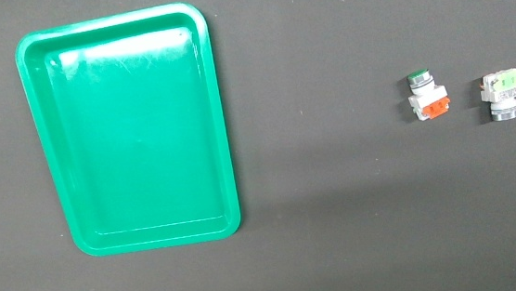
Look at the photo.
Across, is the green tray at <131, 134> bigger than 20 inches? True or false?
false
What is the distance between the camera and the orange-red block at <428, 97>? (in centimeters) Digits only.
47
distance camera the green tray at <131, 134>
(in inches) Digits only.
21
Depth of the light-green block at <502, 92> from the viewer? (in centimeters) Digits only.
46
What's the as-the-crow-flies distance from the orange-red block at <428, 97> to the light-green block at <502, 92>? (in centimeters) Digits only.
9
